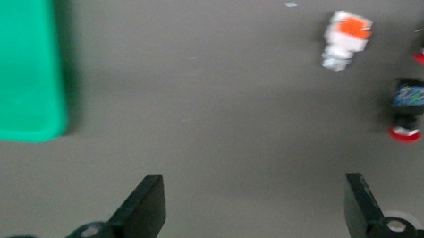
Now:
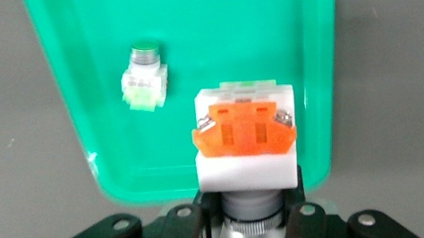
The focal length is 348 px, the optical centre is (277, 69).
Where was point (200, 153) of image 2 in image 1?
moved
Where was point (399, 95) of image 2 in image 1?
[138, 60]
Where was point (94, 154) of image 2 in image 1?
out of view
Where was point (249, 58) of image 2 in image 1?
out of view
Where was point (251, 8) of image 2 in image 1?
out of view
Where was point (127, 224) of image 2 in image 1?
on the gripper
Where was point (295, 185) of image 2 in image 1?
on the gripper
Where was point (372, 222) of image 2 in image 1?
on the gripper
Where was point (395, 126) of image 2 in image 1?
[140, 93]
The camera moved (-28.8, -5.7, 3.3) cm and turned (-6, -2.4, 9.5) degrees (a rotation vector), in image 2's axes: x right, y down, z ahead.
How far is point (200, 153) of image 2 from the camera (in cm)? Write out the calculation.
Same point in image 1: it moved, so can't triangulate
Depth by eye ≈ 12.8 cm
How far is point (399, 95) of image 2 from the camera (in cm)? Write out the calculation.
Same point in image 1: (138, 60)
Lens distortion: small
With the camera's turn undone = (138, 60) rotated by (6, 2.4, -9.5) degrees = (151, 46)
Parallax in x = 151 − 399 = -248 px
Pixels from centre = 151 − 277 = -126 px
Depth = (focal length × move right − pixels from centre × move ahead) ÷ parallax = (348 × (-28.8) − (-126) × 3.3) ÷ (-248) = (-10022.4 − (-415.8)) ÷ (-248) = -9606.6 ÷ (-248) = 38.7 cm
